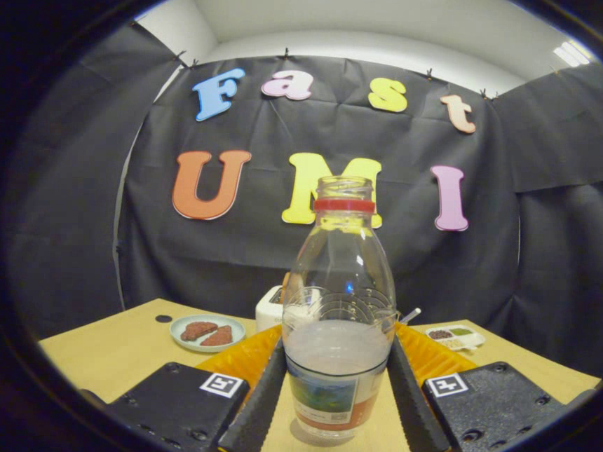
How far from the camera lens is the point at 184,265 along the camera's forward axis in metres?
0.754

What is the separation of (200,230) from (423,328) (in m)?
0.836

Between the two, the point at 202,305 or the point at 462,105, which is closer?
the point at 202,305

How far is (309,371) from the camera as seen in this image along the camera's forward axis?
3.55 inches

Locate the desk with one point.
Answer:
(113, 354)

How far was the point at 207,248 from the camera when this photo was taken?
0.758m

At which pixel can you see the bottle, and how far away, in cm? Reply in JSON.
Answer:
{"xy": [338, 326], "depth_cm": 9.1}

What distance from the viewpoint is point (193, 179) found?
2.639 feet

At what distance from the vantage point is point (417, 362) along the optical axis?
7.8cm

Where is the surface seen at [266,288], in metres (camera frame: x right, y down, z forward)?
(-0.121, 0.232, 0.726)

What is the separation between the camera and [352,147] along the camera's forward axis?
80.9 cm

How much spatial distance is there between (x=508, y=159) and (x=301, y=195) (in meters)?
1.042

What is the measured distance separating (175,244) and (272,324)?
585 mm

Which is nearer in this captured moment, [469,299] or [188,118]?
[469,299]

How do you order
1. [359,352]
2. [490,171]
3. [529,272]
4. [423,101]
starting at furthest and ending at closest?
[423,101] > [490,171] > [529,272] > [359,352]

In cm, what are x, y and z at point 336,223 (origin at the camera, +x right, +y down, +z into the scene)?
(1.6, -0.2, 10.7)

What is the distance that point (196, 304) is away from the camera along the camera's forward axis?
736 mm

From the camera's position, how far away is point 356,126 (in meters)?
0.823

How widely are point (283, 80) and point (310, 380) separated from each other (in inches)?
46.30
